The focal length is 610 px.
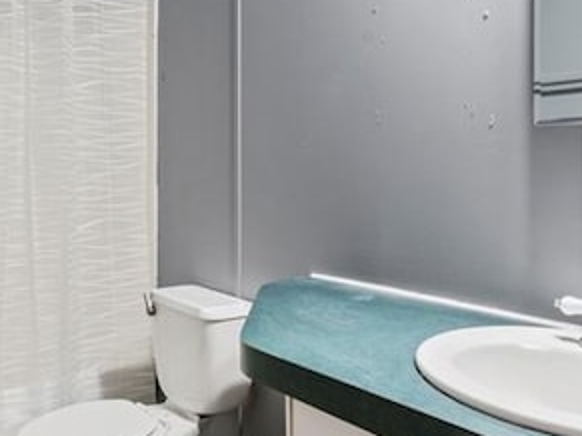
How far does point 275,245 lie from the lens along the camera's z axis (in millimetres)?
1889

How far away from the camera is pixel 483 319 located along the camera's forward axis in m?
1.27

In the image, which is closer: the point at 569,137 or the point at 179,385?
the point at 569,137

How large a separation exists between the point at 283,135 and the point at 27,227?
3.53 ft

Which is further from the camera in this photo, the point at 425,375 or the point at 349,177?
the point at 349,177

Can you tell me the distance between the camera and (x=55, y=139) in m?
2.31

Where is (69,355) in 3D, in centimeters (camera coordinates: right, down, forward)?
(-84, 51, 238)

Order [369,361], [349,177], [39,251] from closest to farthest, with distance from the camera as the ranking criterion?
[369,361]
[349,177]
[39,251]

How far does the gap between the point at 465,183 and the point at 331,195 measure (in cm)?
43

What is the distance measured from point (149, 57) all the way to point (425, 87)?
145 cm

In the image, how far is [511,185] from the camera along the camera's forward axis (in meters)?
1.26

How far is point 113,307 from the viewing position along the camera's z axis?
248cm

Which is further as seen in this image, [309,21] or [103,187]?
[103,187]

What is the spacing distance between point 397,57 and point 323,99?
11.0 inches

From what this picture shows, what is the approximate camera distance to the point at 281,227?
1.86 metres

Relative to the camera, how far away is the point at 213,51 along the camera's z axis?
2.16 meters

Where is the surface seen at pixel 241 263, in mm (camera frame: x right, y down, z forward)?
(-164, 143, 2040)

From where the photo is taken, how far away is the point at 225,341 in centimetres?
185

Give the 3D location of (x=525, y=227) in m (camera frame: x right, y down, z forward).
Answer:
(0.47, 0.02, 1.24)

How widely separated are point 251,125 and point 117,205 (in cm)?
80

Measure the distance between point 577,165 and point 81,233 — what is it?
184 centimetres

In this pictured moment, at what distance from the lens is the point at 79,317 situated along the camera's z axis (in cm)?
240

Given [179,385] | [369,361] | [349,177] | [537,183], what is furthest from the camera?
[179,385]
